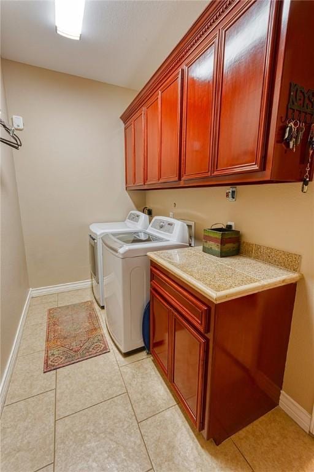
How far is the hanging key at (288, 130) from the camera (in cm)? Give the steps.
Edges: (290, 119), (286, 141)
True span: about 9.4 cm
Span in the image = sqrt((290 - 286)^2 + (141 - 119)^2) = 22 px
Focal length: about 200 px
Depth = focal length * true span / span in the image = 200 * 9.4 / 22 = 85.5 cm
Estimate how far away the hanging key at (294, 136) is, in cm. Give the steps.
Edges: (295, 120), (293, 151)
True span: about 13.8 cm
Span in the image = sqrt((295 - 293)^2 + (151 - 120)^2) = 31 px
Depth = focal length * true span / span in the image = 200 * 13.8 / 31 = 89.0 cm
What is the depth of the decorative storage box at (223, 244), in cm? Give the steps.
Edges: (202, 242), (240, 242)
True span: about 26.2 cm
Span in the image = 240 - 202 = 38 px
Depth = focal length * true span / span in the image = 200 * 26.2 / 38 = 137.9 cm
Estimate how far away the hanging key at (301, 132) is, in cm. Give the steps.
Edges: (303, 122), (297, 145)
True span: about 10.7 cm
Span in the image = sqrt((303 - 297)^2 + (145 - 122)^2) = 24 px
Depth = focal length * true span / span in the image = 200 * 10.7 / 24 = 89.2 cm
